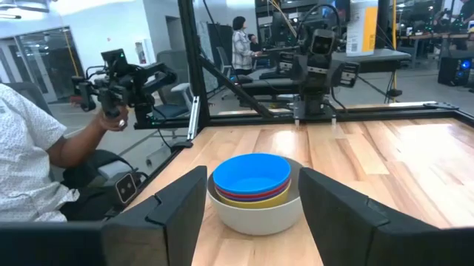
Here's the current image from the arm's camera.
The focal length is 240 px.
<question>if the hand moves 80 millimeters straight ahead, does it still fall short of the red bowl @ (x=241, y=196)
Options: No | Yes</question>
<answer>Yes</answer>
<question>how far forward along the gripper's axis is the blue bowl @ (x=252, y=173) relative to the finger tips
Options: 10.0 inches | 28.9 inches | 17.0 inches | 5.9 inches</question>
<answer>10.0 inches</answer>
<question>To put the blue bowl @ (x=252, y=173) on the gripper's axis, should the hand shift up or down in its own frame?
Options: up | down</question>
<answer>down</answer>
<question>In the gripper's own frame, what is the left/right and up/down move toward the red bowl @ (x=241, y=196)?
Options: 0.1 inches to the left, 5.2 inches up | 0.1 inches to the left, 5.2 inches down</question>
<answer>0.1 inches to the left, 5.2 inches down</answer>
